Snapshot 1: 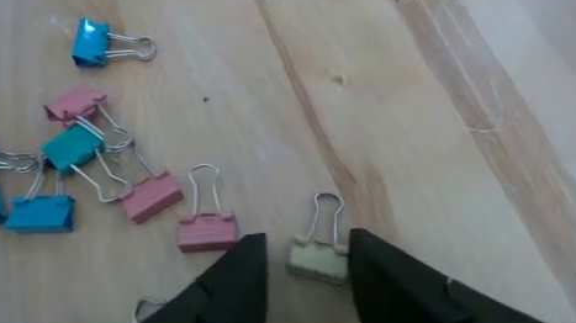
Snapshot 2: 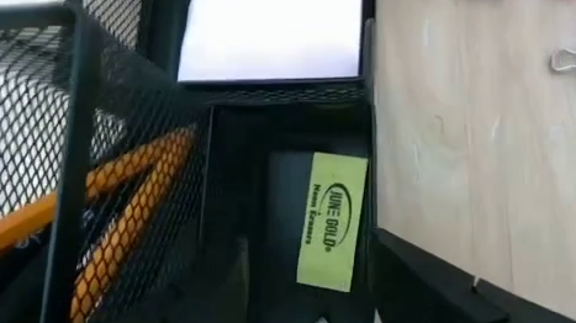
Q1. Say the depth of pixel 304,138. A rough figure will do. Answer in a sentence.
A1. Pixel 304,138 lies at roughly 16 centimeters from the camera.

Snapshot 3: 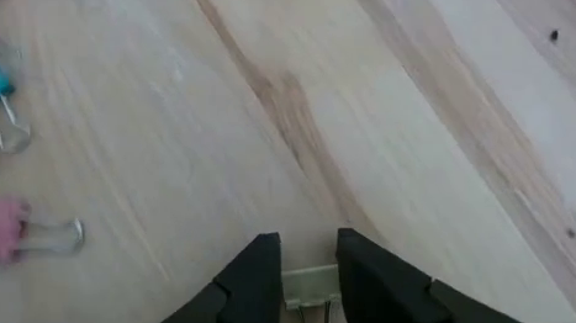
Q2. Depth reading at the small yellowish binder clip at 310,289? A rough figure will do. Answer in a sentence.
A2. The distance from the camera to the small yellowish binder clip at 310,289 comes out to 10 centimeters.

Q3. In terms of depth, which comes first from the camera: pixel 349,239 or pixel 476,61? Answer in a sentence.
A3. Between pixel 349,239 and pixel 476,61, the lens is nearest to pixel 349,239.

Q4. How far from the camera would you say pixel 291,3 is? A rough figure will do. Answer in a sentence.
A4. In this image, the depth of pixel 291,3 is roughly 12 centimeters.

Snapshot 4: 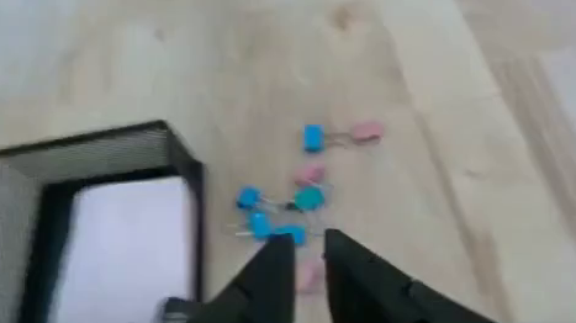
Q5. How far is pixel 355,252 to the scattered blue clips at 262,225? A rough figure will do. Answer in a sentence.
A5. From pixel 355,252 to the scattered blue clips at 262,225 it is 13 centimeters.

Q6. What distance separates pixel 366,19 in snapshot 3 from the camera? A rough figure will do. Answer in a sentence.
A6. Along the camera's viewing axis, pixel 366,19 in snapshot 3 is 12 centimeters out.

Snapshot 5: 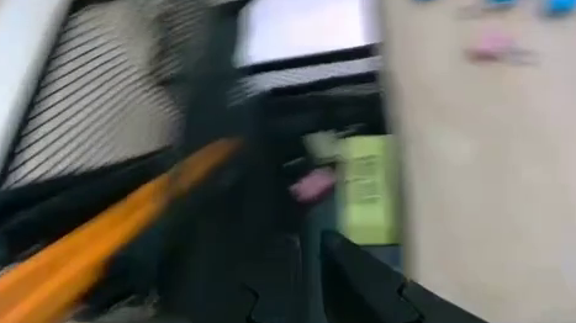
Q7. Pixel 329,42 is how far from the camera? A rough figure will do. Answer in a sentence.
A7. The picture puts pixel 329,42 at a depth of 22 centimeters.

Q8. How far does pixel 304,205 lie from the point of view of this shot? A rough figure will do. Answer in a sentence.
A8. By my estimate, pixel 304,205 is 19 centimeters from the camera.

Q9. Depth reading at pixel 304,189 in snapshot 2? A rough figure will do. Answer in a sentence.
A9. The camera sees pixel 304,189 in snapshot 2 at a depth of 16 centimeters.

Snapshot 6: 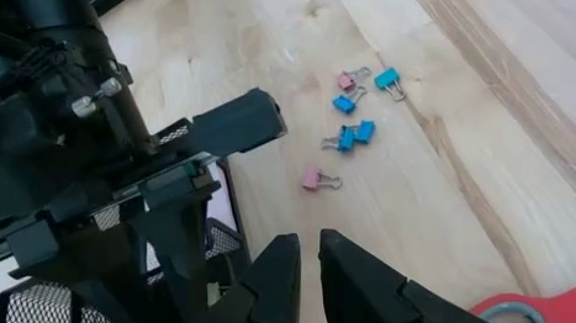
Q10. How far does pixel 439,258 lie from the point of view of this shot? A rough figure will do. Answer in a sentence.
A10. Looking through the camera, pixel 439,258 is about 22 centimeters away.

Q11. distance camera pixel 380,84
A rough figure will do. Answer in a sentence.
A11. The distance between the lens and pixel 380,84 is 29 centimeters.

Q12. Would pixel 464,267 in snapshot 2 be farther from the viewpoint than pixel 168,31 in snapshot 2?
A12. No.

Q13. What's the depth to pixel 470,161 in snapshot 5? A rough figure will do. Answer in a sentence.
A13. Looking through the camera, pixel 470,161 in snapshot 5 is about 18 centimeters away.

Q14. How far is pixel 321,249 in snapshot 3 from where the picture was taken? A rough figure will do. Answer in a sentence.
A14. From the lens, pixel 321,249 in snapshot 3 is about 10 centimeters away.

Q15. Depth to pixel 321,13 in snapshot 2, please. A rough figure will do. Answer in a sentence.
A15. The camera is separated from pixel 321,13 in snapshot 2 by 16 centimeters.

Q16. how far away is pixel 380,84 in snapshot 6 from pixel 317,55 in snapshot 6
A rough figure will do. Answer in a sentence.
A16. The segment joining pixel 317,55 in snapshot 6 and pixel 380,84 in snapshot 6 has a length of 7 centimeters.

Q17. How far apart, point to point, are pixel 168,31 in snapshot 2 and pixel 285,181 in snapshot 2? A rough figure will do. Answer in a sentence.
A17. Pixel 168,31 in snapshot 2 and pixel 285,181 in snapshot 2 sit about 8 centimeters from each other.

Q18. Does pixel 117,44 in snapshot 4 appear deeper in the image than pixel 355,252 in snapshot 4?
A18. Yes.

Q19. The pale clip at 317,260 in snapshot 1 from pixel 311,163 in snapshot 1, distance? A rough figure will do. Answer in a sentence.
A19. In the real scene, the pale clip at 317,260 in snapshot 1 and pixel 311,163 in snapshot 1 are separated by 3 centimeters, point to point.

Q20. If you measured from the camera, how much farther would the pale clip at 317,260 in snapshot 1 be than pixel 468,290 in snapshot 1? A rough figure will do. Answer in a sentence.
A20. Behind pixel 468,290 in snapshot 1, at a greater camera distance, sits the pale clip at 317,260 in snapshot 1, by 4 centimeters.

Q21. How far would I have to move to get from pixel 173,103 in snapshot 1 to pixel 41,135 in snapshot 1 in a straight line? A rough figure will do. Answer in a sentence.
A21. The straight-line distance between pixel 173,103 in snapshot 1 and pixel 41,135 in snapshot 1 is 4 centimeters.

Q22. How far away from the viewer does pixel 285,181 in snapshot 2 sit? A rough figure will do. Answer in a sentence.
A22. The distance between the lens and pixel 285,181 in snapshot 2 is 16 centimeters.

